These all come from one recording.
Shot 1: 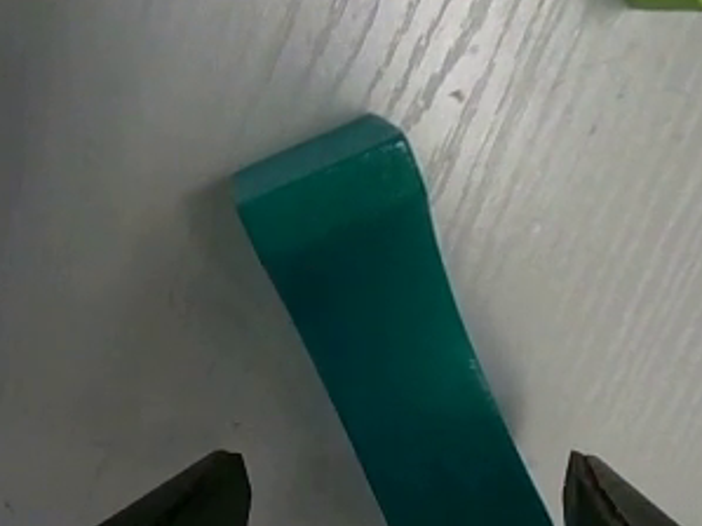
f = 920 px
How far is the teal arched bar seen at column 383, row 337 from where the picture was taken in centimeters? 13.7 centimeters
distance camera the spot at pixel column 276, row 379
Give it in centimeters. 15.4 centimeters
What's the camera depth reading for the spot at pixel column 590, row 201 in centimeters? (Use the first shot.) 15.4 centimeters
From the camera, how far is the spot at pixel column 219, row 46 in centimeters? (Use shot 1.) 13.9 centimeters
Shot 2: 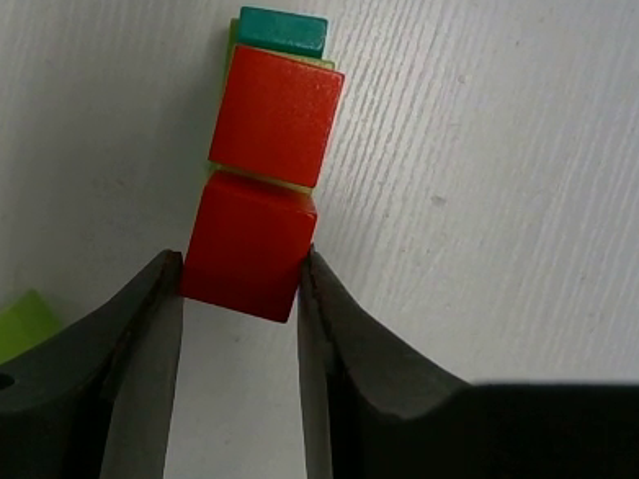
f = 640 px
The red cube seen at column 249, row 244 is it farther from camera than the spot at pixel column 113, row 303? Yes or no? yes
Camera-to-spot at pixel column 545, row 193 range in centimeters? 24.2 centimeters
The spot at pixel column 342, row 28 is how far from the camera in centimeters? 22.1 centimeters
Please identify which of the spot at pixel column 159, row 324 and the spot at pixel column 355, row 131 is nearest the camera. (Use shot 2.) the spot at pixel column 159, row 324
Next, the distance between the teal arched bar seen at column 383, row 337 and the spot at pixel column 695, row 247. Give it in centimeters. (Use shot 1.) 6.2 centimeters
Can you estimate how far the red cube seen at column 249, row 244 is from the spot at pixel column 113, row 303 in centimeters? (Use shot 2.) 3.5 centimeters
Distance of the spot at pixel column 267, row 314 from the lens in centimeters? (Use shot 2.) 14.0 centimeters
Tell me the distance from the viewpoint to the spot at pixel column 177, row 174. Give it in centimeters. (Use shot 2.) 22.5 centimeters
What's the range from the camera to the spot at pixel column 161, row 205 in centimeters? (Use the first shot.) 14.4 centimeters
